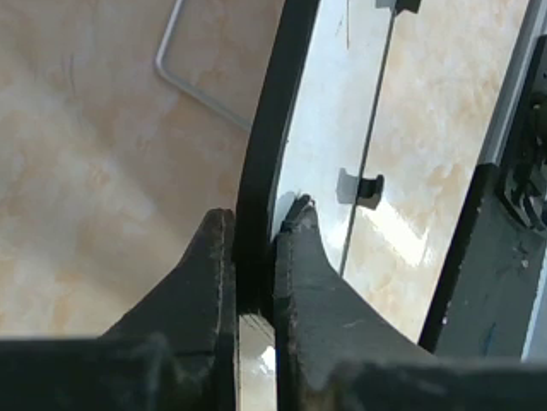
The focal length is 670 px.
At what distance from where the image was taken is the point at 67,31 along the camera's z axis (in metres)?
0.297

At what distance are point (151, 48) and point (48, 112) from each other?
6.6 cm

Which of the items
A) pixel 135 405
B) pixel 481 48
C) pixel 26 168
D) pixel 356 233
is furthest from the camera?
pixel 481 48

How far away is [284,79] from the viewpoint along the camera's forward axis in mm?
114

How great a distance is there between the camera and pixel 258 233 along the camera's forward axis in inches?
4.23

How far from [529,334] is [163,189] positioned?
16.08 inches

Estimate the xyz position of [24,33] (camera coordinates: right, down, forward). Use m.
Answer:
(-0.108, -0.075, 0.282)

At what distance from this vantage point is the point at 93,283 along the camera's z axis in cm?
30.7

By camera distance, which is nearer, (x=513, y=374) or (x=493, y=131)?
(x=513, y=374)

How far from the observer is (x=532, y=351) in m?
0.612

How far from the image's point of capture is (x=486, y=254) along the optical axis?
558 mm

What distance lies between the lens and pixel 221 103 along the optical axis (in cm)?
36.2

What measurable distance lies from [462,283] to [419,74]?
0.165 meters

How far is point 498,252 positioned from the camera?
57.2cm

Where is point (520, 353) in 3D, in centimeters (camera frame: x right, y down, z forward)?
(21.2, 12.6, 59.2)

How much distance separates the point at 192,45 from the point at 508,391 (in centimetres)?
33.2

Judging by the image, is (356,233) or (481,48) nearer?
(356,233)

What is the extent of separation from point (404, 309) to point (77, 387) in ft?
1.517

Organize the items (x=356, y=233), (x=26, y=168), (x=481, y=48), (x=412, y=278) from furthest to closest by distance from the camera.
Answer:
1. (x=481, y=48)
2. (x=412, y=278)
3. (x=356, y=233)
4. (x=26, y=168)

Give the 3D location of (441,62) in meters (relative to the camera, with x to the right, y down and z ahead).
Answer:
(0.135, -0.115, 0.531)

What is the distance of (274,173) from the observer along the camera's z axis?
11.0 centimetres

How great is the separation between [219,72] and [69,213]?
0.117 m

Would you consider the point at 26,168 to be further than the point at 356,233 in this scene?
No
